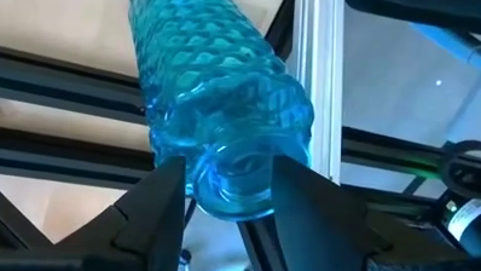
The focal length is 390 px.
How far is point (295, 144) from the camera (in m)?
0.12
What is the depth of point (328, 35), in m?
0.20
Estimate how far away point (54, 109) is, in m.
0.23
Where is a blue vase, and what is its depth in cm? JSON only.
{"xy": [214, 132], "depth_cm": 11.6}
